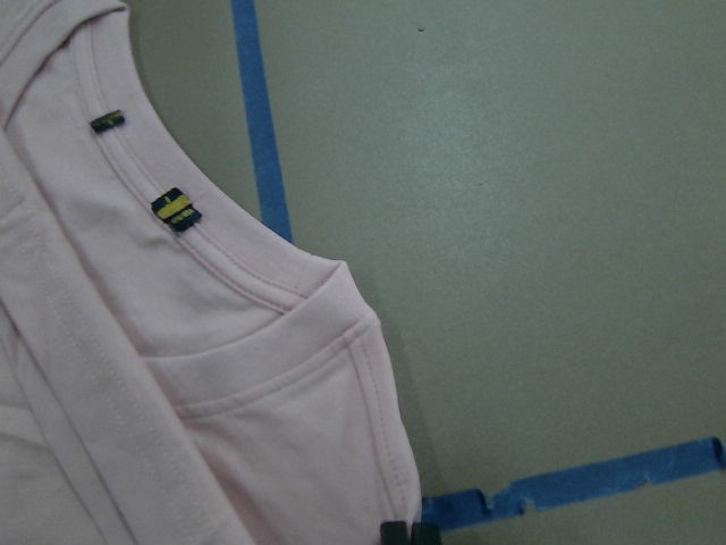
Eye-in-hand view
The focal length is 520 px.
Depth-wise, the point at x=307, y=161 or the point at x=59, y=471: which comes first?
It's the point at x=59, y=471.
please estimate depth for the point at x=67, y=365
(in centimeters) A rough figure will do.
Somewhere near 17 cm.
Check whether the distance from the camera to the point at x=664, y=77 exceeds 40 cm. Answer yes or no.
No
